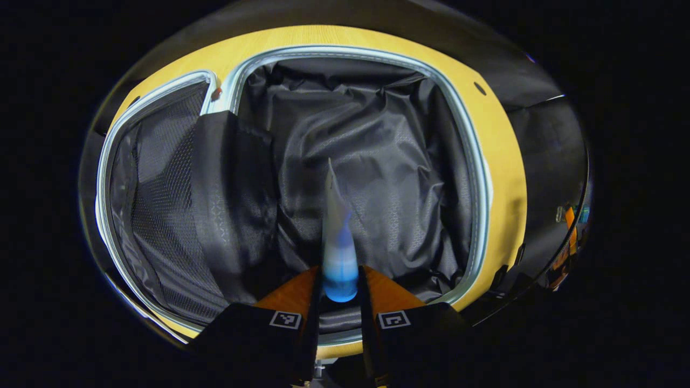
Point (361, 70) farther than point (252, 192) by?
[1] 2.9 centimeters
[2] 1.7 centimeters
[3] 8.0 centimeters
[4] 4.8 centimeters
[1] 2.9 centimeters
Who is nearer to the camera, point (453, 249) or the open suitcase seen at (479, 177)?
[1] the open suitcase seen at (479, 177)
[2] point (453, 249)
[1] the open suitcase seen at (479, 177)
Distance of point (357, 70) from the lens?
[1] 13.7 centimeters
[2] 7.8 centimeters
[1] 13.7 centimeters
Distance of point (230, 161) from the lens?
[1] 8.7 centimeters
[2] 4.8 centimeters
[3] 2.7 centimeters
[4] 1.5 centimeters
[1] 8.7 centimeters
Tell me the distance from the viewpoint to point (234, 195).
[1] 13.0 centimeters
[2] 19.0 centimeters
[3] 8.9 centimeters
[3] 8.9 centimeters
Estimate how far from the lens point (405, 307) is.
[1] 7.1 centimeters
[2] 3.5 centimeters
[1] 7.1 centimeters
